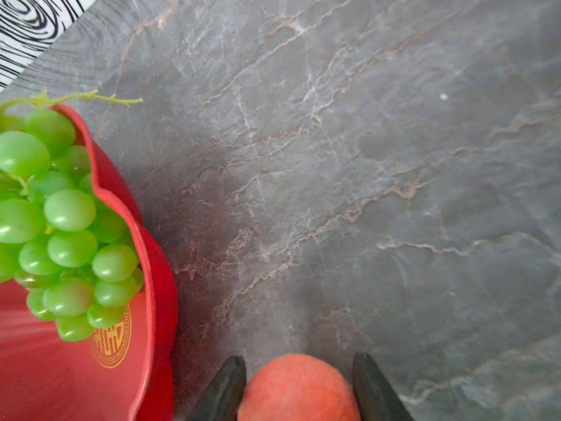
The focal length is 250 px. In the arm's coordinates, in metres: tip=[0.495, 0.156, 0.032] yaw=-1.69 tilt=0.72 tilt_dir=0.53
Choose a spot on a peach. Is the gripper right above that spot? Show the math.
Peach: pixel (297, 405)
Spot straight below the gripper: (299, 368)
Offset right in the picture ≈ 0.009 m
Offset up in the picture ≈ -0.001 m
Picture right, in the arm's axes = (cos(yaw), sin(yaw)) = (cos(-1.69), sin(-1.69)) = (-0.119, -0.993)
Picture up, in the arm's axes = (-sin(yaw), cos(yaw)) = (0.993, -0.119)
Move = offset right × picture right + offset up × picture up = 0.009 × (-0.119, -0.993) + (-0.001) × (0.993, -0.119) = (-0.002, -0.009) m
New position = tip + move = (0.495, 0.156) + (-0.002, -0.009) = (0.493, 0.147) m
Distance to move = √((-0.002)² + (-0.009)²) = 0.009 m
Lined up (within 0.02 m)? 0.009 < 0.02, so yes
